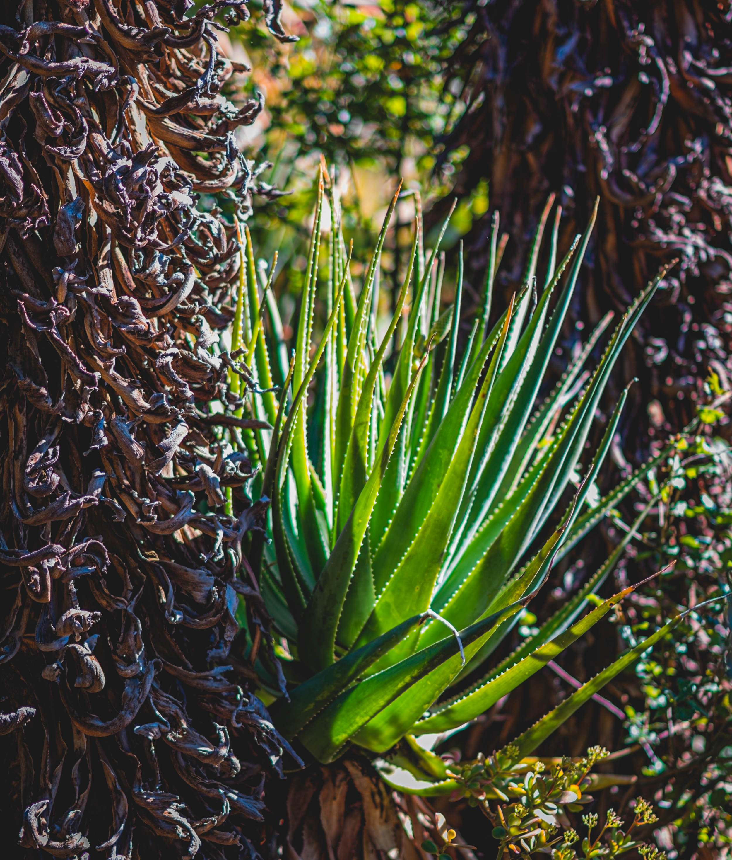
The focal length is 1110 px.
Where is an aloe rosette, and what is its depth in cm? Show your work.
Pixel: (422, 489)
Edge pixels: (422, 786), (443, 227)
Apparent size = √((443 - 422)² + (786 - 227)²) = 559 px
Physical size ≈ 83.7 cm
Distance from the camera = focal length × physical size / apparent size = 1110 × 83.7 / 559 = 166.2 cm
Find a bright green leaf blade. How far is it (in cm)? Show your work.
Pixel: (343, 562)
Edge pixels: (307, 660), (423, 361)
Apparent size = √((423 - 307)² + (660 - 361)²) = 321 px
Physical size ≈ 45.3 cm
Distance from the camera = focal length × physical size / apparent size = 1110 × 45.3 / 321 = 156.6 cm
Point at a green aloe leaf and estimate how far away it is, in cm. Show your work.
Pixel: (433, 524)
Edge pixels: (363, 641), (513, 303)
Apparent size = √((513 - 363)² + (641 - 303)²) = 370 px
Physical size ≈ 51.4 cm
Distance from the camera = focal length × physical size / apparent size = 1110 × 51.4 / 370 = 154.2 cm
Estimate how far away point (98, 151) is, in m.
1.410
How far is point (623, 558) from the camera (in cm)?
219.2
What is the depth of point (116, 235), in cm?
140.8
